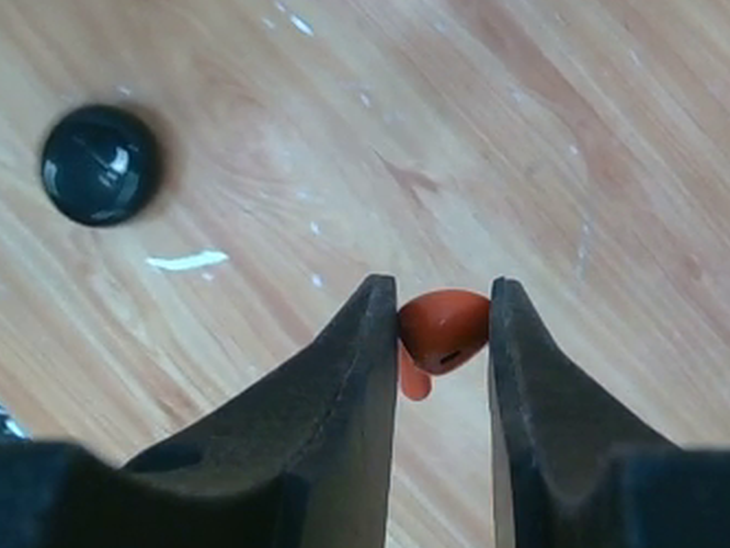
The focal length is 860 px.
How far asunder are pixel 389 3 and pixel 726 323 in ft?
0.58

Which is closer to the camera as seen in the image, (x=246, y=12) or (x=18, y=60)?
(x=246, y=12)

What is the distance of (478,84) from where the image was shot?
0.32 m

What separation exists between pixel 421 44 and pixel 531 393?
0.811 feet

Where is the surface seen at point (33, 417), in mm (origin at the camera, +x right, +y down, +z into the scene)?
(-141, 61, 396)

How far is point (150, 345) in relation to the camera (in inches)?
14.76

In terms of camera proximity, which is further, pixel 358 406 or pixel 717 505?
pixel 358 406

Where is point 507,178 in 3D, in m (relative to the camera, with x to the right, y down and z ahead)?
(0.055, -0.037, 0.322)

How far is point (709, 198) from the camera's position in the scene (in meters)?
0.30

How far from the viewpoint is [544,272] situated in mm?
326

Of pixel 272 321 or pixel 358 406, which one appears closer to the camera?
pixel 358 406

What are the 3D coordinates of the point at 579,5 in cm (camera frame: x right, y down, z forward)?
(7.9, -9.9, 30.2)

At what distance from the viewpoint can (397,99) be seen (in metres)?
0.33

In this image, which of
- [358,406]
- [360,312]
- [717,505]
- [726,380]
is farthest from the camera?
[726,380]

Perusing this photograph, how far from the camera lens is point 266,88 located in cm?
33.9

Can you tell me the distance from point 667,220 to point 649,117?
0.129ft

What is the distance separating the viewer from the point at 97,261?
0.37 metres

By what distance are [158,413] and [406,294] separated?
12.0 cm

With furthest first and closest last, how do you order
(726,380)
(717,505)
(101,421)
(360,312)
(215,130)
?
(101,421) → (215,130) → (726,380) → (360,312) → (717,505)

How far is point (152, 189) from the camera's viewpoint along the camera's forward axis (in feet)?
1.14

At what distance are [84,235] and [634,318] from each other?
22.7 cm

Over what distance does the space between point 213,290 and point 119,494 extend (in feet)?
1.06

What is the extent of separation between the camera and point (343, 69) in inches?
12.98
